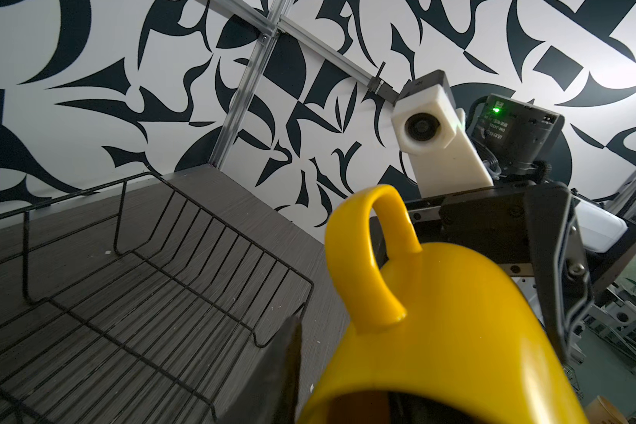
To grasp the yellow mug at (445, 338), the jaws have to slide right.
The depth of the yellow mug at (445, 338) is 6.4 centimeters.
